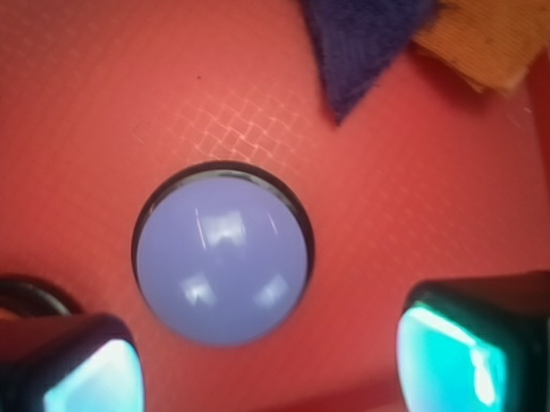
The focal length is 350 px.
**Which is nearer in depth, point (492, 216) or point (167, 274)?**
Point (167, 274)

**How far is point (348, 233) from point (513, 58)? A rough figure will do. Write numbers in words.**
One hundred twelve millimetres

**distance from camera to point (513, 58)? A rough figure will do. Write numbers in words.**
One hundred fifty-five millimetres

